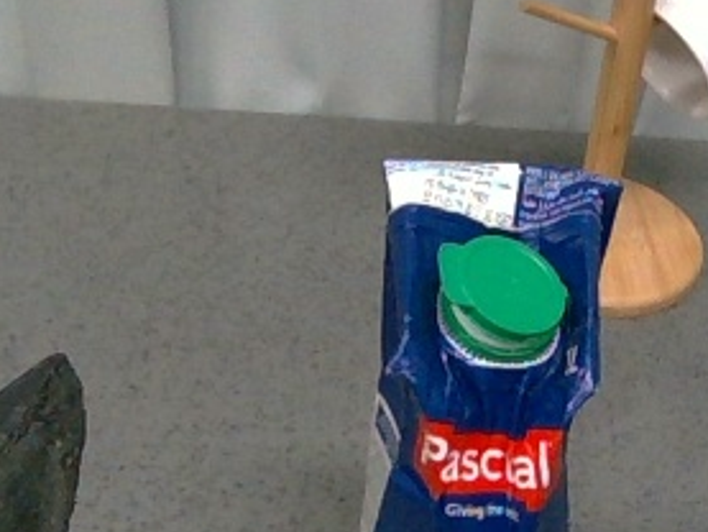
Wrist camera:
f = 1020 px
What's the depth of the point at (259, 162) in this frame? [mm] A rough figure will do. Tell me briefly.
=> 661 mm.
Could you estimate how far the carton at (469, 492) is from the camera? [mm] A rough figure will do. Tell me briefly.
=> Depth: 254 mm.
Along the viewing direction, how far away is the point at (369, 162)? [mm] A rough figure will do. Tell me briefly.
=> Looks like 665 mm.
